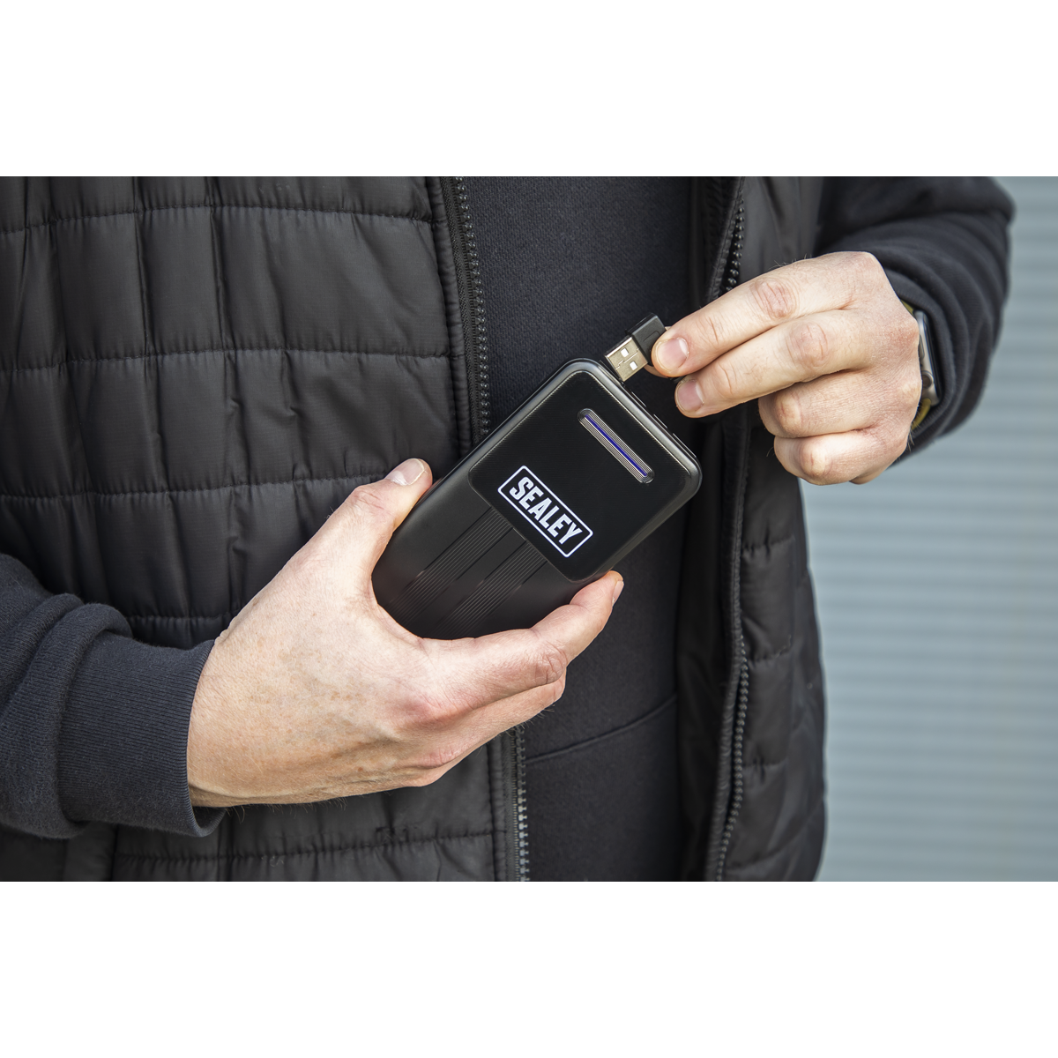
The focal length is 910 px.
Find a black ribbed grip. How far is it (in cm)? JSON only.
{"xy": [449, 567], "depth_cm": 38.4}
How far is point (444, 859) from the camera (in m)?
0.40
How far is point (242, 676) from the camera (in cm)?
34.9
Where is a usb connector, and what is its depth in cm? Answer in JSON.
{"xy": [635, 348], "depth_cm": 37.9}
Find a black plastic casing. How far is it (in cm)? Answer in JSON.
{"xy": [534, 509], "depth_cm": 38.3}
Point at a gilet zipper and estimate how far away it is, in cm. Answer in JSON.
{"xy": [477, 435], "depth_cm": 39.5}
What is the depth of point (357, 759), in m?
0.36
